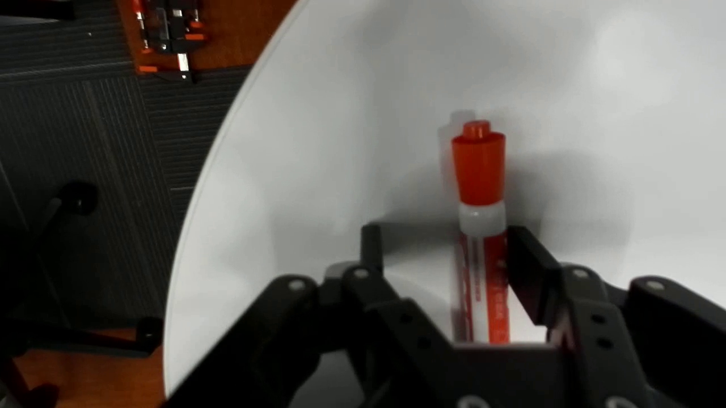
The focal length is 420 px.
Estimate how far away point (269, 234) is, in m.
0.157
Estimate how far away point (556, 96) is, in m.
0.144
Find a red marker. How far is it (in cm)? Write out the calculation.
Pixel: (477, 145)
Edge pixels: (461, 232), (505, 231)
Apparent size = sqrt((505 - 461)**2 + (232 - 231)**2) = 44 px
Real size ~ 1.6 cm
Distance = focal length * real size / apparent size = 420 * 1.6 / 44 = 15.3 cm
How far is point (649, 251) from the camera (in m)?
0.170
